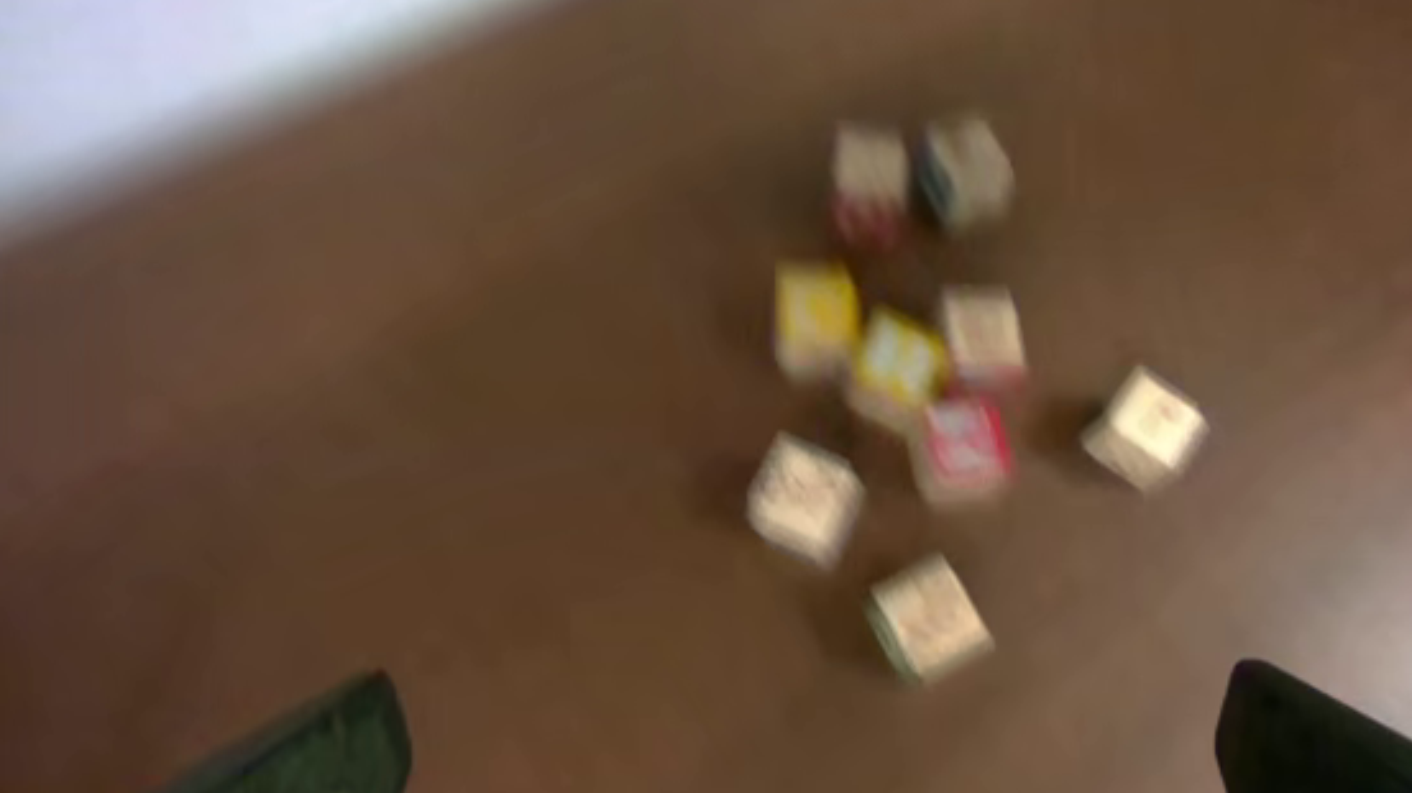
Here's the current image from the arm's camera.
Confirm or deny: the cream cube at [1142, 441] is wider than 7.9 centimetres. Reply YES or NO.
NO
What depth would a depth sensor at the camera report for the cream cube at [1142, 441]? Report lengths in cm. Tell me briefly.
The camera is 33.0 centimetres from the cream cube at [1142, 441].
